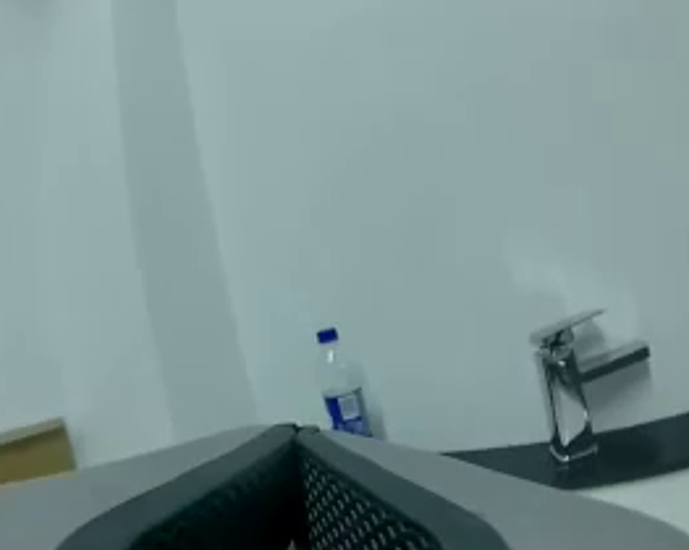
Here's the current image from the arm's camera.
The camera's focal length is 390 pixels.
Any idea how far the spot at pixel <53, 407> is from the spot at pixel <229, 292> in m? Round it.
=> 0.53
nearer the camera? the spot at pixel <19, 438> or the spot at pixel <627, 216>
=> spot at pixel <627, 216>
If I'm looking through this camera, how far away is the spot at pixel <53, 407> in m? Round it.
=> 0.79
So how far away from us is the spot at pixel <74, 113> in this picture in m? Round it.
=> 0.74
